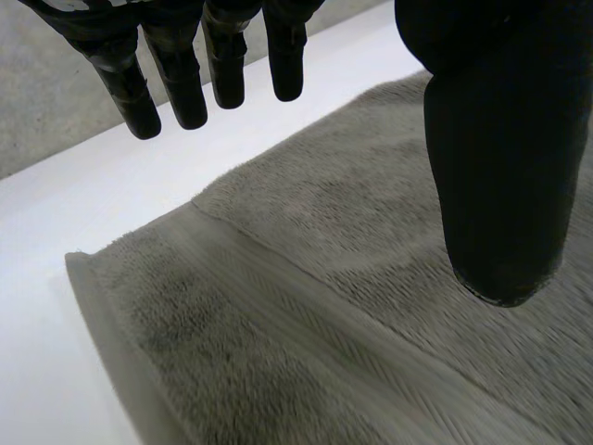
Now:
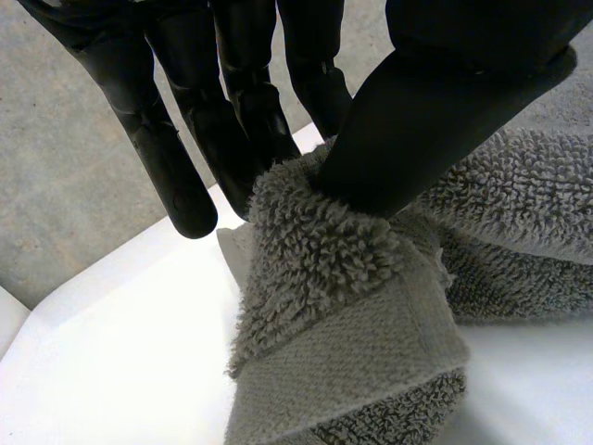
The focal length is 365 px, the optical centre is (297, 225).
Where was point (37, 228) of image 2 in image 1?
out of view
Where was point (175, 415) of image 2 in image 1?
out of view
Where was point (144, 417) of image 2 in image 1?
out of view
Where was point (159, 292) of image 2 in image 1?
out of view
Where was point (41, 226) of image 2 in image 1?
out of view
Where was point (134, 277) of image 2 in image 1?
out of view
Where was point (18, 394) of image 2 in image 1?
out of view
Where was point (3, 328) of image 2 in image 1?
out of view
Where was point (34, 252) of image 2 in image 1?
out of view
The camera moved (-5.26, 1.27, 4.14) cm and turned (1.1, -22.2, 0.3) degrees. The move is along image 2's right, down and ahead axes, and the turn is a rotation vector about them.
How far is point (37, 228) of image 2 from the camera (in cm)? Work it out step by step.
Same point in image 1: out of view, so can't triangulate
Depth ≈ 52.4 cm
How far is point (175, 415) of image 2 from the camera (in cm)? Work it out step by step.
Same point in image 1: out of view, so can't triangulate
Depth ≈ 21.4 cm
